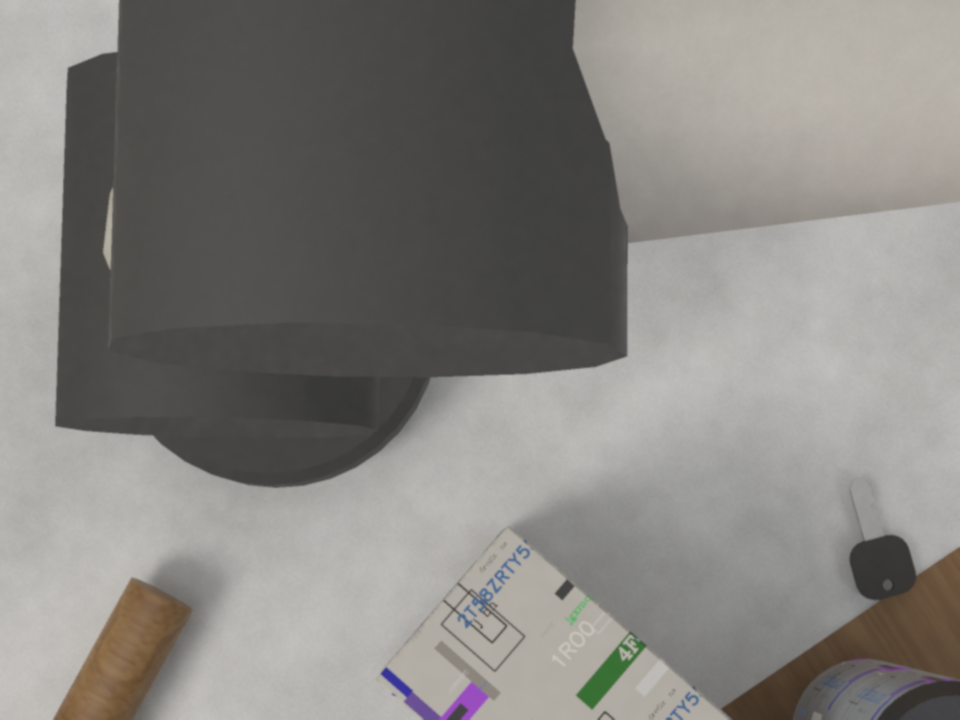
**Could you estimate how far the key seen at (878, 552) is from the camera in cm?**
Approximately 71.0 cm.

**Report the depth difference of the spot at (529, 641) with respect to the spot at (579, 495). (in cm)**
Approximately -9.9 cm.

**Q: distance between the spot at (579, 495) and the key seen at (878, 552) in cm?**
Approximately 10.9 cm.

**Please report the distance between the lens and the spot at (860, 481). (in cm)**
Approximately 71.3 cm.

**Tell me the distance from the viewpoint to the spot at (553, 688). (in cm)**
Approximately 61.5 cm.

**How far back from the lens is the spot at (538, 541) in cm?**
Approximately 71.3 cm.

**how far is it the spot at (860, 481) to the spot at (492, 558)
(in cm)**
Approximately 16.5 cm.

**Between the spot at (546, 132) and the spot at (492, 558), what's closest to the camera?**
The spot at (546, 132).

